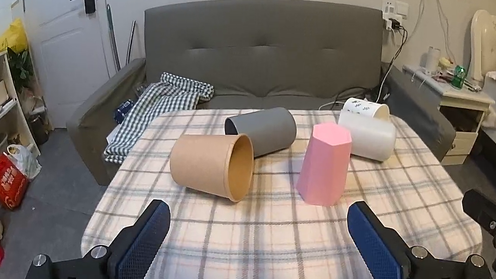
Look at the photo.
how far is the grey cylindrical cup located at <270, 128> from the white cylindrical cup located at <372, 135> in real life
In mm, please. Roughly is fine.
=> It's about 166 mm.
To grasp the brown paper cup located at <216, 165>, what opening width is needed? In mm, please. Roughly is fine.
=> Probably around 72 mm.
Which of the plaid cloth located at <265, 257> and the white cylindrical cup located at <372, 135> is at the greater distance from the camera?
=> the white cylindrical cup
